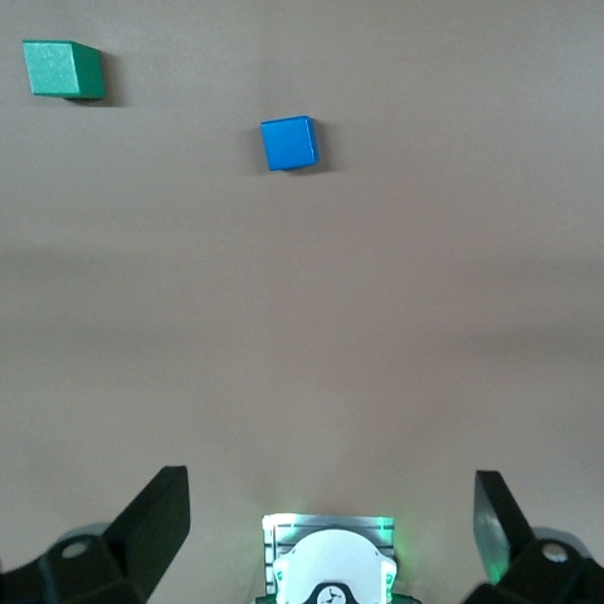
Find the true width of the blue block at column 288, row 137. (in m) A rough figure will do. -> 0.05
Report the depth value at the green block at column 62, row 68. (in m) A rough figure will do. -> 0.47
